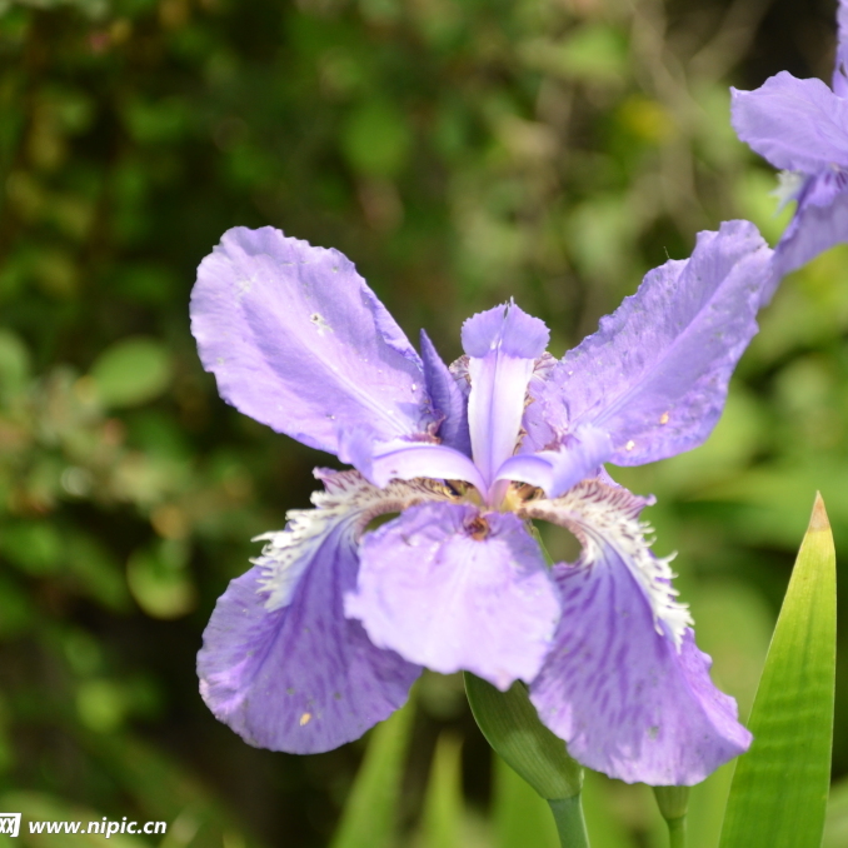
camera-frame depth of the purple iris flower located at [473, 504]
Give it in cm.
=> 22.8cm
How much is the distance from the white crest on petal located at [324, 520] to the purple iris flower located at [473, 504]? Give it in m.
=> 0.024m
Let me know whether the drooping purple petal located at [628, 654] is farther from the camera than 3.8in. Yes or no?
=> yes
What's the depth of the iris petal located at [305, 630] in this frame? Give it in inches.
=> 8.7in
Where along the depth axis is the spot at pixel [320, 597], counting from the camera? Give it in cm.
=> 22.1cm
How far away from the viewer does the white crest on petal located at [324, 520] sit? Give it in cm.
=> 22.5cm
